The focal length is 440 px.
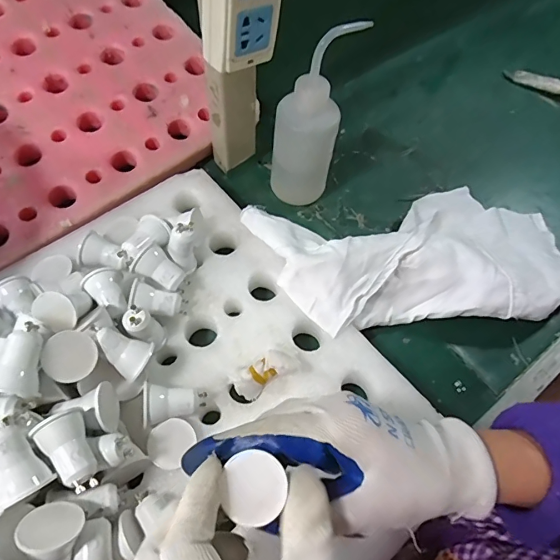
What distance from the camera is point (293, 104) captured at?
0.404m

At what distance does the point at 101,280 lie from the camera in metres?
0.367

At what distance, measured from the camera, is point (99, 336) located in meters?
0.316

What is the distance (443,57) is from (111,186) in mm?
489

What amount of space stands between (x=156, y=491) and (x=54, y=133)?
36.5cm

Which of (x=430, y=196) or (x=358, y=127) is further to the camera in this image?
(x=358, y=127)

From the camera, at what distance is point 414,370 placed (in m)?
0.410

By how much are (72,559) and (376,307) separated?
0.972 ft

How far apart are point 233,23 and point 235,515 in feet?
1.051

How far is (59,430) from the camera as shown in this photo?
269 millimetres

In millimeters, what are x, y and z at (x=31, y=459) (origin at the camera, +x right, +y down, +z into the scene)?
(-147, 106, 262)

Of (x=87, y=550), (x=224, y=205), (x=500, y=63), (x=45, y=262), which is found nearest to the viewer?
(x=87, y=550)

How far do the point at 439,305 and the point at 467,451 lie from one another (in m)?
0.184

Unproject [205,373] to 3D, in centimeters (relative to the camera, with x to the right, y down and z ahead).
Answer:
(-6.0, 7.6, 35.7)

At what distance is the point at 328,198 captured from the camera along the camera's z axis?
499mm

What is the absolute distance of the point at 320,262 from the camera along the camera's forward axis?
0.386 meters

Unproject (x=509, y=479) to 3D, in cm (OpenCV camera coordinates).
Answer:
(13.6, 11.9, 26.2)

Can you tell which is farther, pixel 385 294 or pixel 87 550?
pixel 385 294

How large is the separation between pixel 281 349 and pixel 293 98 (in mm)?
226

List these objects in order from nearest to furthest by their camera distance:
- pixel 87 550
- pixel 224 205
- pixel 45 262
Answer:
1. pixel 87 550
2. pixel 45 262
3. pixel 224 205

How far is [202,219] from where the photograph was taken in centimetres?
41.9

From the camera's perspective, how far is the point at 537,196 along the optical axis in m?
0.526

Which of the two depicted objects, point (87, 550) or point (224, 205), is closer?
point (87, 550)
